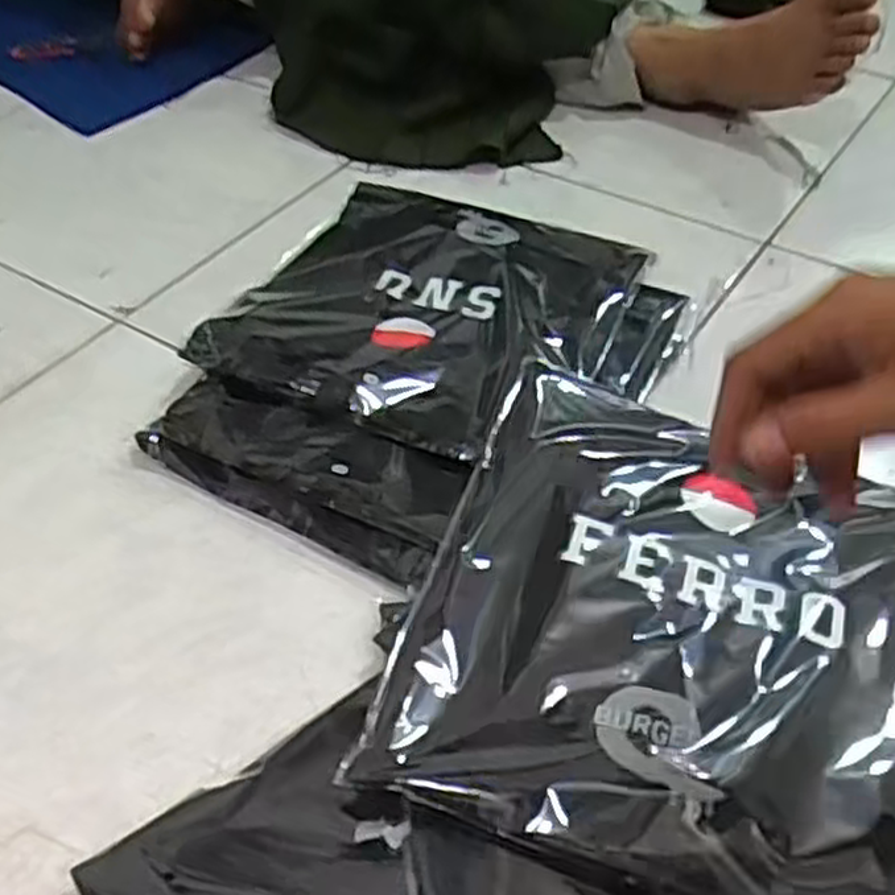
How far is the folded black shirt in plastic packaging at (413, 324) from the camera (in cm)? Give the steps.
Endpoints: (182, 356), (648, 255)
Actual size: about 37.8 cm
Size in pixels = sqrt((648 - 182)^2 + (356 - 255)^2) = 477 px
Focal length: about 960 px
Depth = focal length * actual size / size in pixels = 960 * 37.8 / 477 = 76.1 cm
